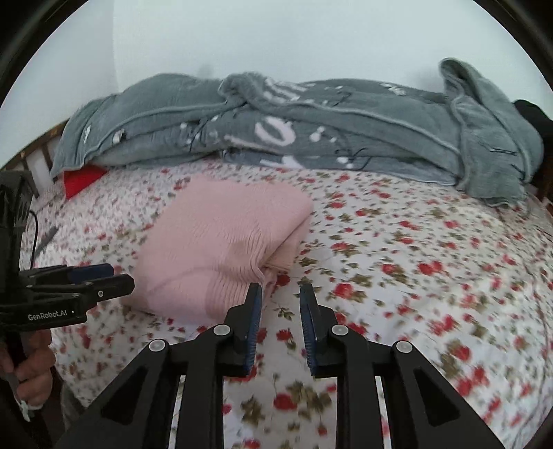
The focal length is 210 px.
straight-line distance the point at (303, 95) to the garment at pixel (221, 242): 49 cm
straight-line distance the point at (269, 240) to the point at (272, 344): 10 cm
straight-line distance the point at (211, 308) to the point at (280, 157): 40 cm
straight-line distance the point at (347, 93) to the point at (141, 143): 61 cm
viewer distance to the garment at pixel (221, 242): 20 cm
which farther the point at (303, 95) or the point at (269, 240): The point at (303, 95)
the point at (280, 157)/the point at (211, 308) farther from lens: The point at (280, 157)
